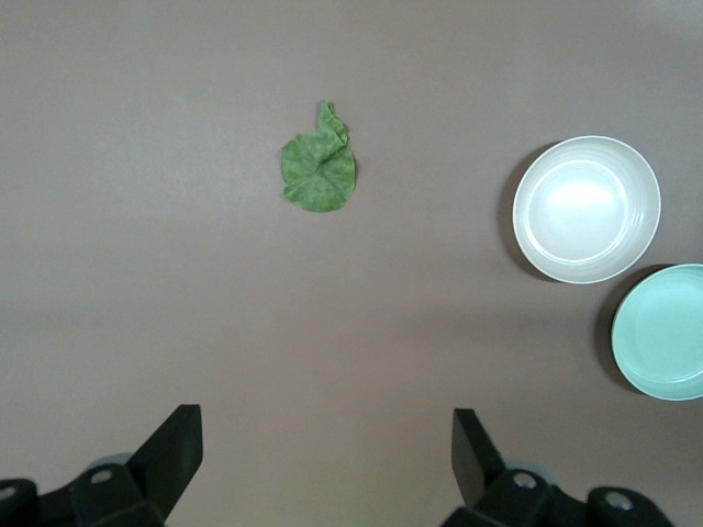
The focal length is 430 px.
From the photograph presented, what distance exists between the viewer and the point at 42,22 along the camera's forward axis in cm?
56.7

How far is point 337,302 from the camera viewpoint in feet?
2.02

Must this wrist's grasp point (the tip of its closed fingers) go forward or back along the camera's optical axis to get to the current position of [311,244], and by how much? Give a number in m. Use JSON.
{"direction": "forward", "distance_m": 0.441}

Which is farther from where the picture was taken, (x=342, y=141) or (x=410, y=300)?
(x=410, y=300)

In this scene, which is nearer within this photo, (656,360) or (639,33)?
(639,33)

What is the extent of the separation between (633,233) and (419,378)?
1.182 ft

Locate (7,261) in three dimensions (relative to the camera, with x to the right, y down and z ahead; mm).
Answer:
(-506, -9, 614)

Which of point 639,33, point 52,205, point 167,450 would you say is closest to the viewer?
point 167,450

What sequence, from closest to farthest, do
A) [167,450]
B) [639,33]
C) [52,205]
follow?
1. [167,450]
2. [639,33]
3. [52,205]

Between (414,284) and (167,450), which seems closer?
(167,450)

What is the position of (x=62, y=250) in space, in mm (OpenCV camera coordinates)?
(-424, -25, 611)

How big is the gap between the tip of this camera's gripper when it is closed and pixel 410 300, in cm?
46.0

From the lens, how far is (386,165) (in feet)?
1.93

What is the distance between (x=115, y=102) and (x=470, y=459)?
2.126 feet

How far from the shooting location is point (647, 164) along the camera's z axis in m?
0.56

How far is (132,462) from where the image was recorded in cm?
11.6

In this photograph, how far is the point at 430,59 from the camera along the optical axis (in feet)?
1.86

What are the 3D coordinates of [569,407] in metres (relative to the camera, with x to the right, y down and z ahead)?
(0.322, 0.210, 0.635)

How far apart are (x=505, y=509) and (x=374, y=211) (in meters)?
0.52

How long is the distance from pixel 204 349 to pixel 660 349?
664mm

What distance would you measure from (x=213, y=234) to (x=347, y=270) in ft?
0.65

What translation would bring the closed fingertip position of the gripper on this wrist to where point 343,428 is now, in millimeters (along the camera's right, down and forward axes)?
(-8, 182, 481)

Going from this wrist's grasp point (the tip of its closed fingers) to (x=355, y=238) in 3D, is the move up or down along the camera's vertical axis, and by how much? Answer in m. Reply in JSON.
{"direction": "up", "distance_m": 0.104}

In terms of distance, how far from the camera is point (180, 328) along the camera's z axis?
0.63 metres

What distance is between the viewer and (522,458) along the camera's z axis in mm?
648

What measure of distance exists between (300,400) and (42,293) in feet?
1.35

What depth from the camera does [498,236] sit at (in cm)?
59.9
